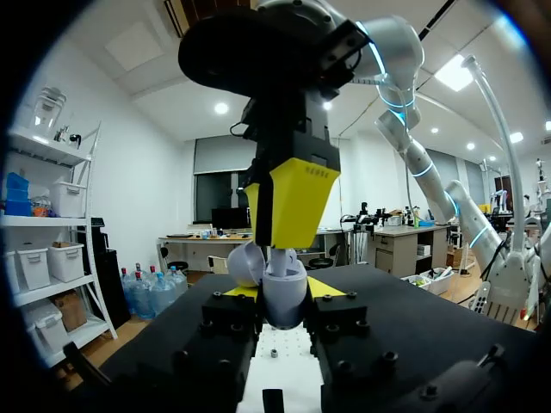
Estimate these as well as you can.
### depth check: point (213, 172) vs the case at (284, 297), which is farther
Point (213, 172)

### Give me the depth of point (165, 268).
About 201.8 centimetres

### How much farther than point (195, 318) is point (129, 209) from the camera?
About 126.5 centimetres

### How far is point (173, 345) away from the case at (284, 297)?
About 30.2 centimetres

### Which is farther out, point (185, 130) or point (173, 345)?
Point (185, 130)

